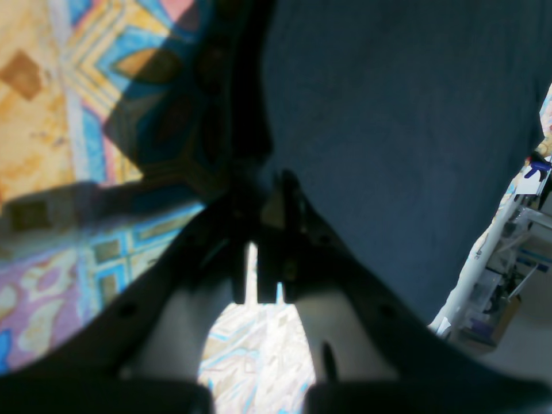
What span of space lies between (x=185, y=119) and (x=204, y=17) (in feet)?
0.10

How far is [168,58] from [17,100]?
3.8 cm

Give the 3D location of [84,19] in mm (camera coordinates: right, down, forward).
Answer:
(-44, -43, 70)

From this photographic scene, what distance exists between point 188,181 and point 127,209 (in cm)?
2.1

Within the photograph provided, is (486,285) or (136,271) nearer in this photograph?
(136,271)

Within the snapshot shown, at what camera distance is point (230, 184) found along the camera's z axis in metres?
0.11

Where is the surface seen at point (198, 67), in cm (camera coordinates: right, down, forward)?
(-2.3, -4.2, 9.3)

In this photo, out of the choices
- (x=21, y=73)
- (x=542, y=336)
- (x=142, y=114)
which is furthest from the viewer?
(x=542, y=336)

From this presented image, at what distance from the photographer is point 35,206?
0.08 meters

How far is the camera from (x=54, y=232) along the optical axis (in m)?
0.08

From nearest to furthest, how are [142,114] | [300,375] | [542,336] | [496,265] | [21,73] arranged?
[21,73], [142,114], [300,375], [496,265], [542,336]

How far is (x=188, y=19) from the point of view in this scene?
85mm

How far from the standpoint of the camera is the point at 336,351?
7.5 cm

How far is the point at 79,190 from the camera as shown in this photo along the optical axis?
3.22 inches

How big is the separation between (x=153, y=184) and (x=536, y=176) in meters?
1.21

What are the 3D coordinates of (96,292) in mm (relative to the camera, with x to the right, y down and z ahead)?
(-57, 27, 96)

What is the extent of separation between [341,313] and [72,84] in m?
0.08

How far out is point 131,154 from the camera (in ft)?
0.29

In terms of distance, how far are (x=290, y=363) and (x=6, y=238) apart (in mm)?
205

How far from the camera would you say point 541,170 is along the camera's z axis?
0.92 meters

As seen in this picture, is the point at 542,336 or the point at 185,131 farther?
the point at 542,336

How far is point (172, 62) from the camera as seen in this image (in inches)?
3.42

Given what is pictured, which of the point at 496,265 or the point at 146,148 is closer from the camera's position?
the point at 146,148
